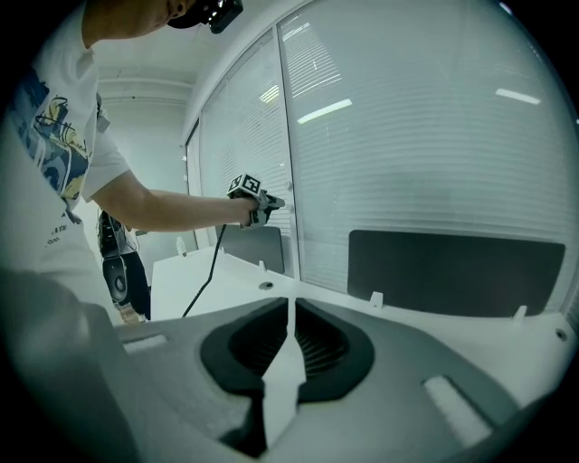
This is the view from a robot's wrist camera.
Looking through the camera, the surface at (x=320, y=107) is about 39.8 centimetres away.
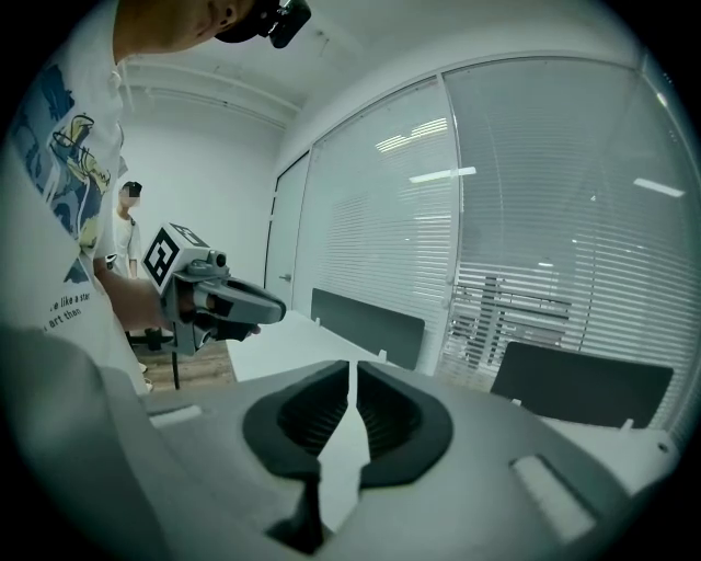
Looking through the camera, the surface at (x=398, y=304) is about 71.3 centimetres away.
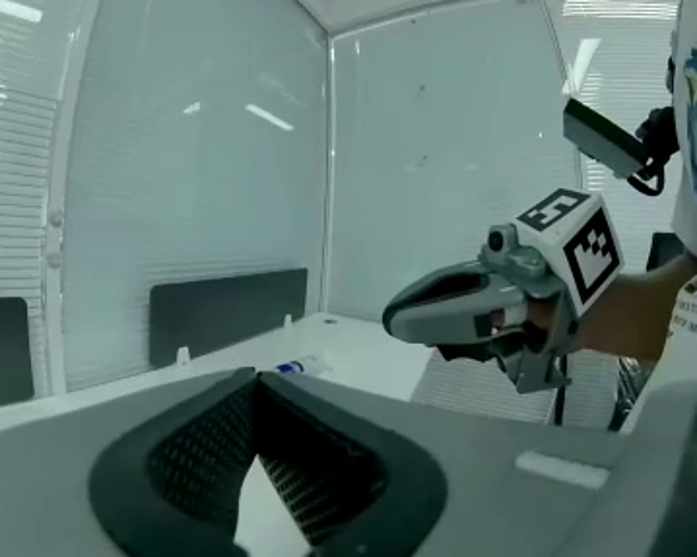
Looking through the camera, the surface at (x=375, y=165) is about 139.5 centimetres away.
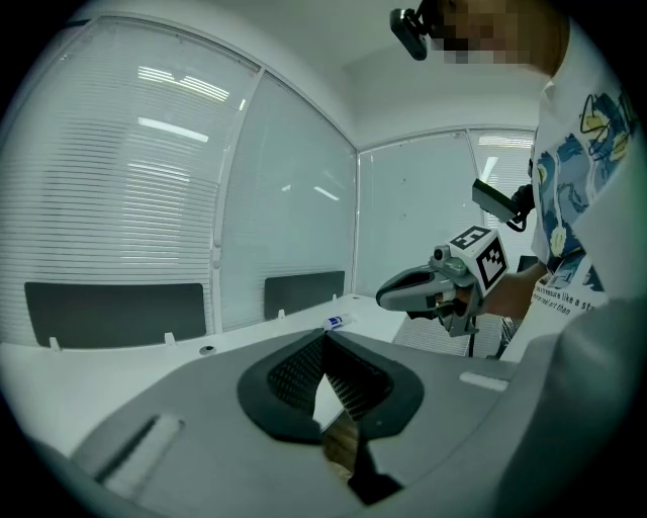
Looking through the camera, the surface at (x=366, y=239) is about 146.6 centimetres away.
